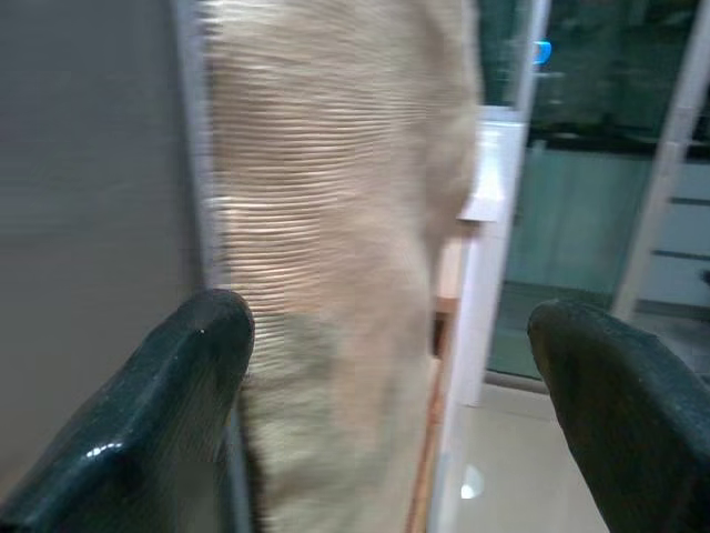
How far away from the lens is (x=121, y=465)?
5.6 centimetres

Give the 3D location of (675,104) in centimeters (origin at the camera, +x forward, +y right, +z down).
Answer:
(102.8, 71.9, -36.7)

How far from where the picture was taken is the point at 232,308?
0.297 feet

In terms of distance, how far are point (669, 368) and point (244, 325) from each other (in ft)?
0.249

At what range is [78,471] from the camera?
54 millimetres

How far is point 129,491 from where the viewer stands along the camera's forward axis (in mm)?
57

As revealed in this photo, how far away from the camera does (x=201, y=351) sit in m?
0.075

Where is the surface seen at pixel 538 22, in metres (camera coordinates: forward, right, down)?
(0.982, 0.390, -0.530)

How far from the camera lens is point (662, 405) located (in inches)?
2.39

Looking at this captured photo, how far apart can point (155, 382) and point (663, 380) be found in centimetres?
7.2

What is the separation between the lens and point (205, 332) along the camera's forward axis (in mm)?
77

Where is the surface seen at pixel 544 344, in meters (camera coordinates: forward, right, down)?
(0.094, 0.038, 0.016)

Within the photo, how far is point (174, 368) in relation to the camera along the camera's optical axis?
0.221 feet

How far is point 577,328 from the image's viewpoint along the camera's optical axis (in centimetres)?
8.3

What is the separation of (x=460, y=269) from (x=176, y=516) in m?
0.625

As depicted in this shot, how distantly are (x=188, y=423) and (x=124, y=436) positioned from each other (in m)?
0.013

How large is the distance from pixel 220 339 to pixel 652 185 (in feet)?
3.915
